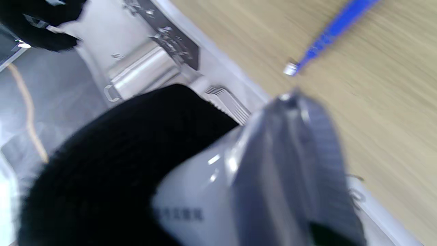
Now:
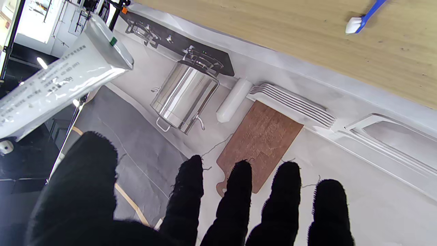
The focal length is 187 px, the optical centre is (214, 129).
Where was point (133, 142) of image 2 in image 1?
[73, 101]
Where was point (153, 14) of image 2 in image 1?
out of view
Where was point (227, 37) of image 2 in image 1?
[204, 35]
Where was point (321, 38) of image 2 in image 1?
[271, 68]
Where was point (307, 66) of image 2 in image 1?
[260, 87]
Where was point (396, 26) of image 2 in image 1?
[316, 80]
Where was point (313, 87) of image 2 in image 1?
[258, 107]
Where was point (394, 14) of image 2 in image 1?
[315, 71]
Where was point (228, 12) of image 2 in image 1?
[209, 12]
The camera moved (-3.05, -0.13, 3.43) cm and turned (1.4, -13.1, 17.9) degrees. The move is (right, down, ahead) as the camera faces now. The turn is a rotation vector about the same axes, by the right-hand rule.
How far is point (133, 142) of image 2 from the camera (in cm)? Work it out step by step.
Same point in image 1: (73, 101)
Lens distortion: small
Without the rotation = (73, 101) rotated by (-1.4, 13.1, -17.9) degrees = (130, 142)
Parallax in x = 130 - 133 = -3 px, too small to triangulate
Estimated depth ≈ 77.5 cm
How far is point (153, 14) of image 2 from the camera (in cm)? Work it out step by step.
Same point in image 1: out of view, so can't triangulate
Estimated depth ≈ 77.4 cm
